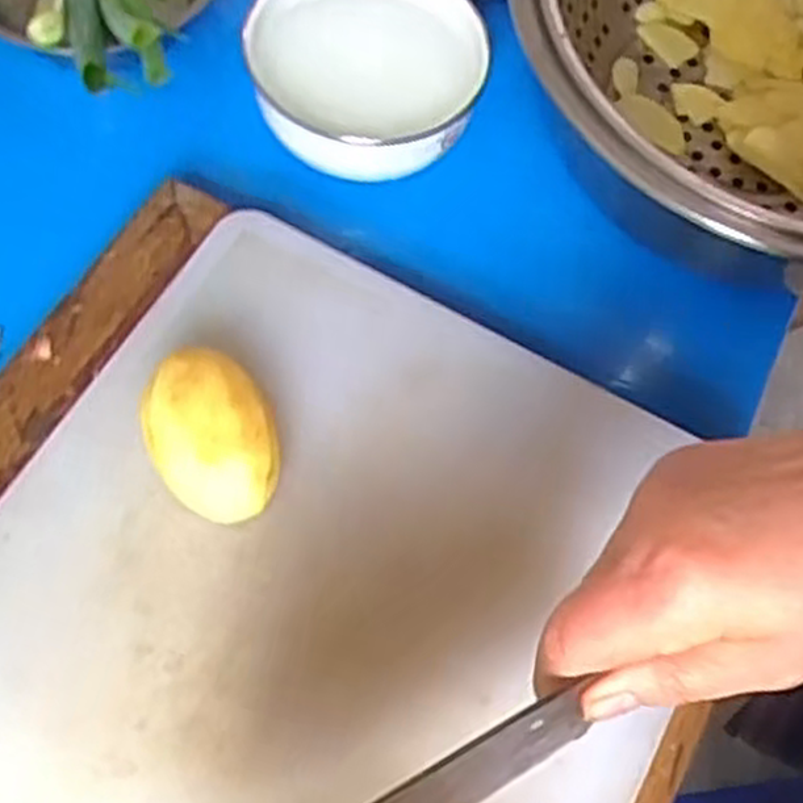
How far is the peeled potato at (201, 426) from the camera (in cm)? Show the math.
Edge pixels: (209, 347), (209, 522)
Real size ≈ 8.0 cm
Apparent size = 522 − 347 = 175 px
Focal length ≈ 1020 px
Distance = focal length × real size ÷ apparent size = 1020 × 8.0 ÷ 175 = 46.6 cm
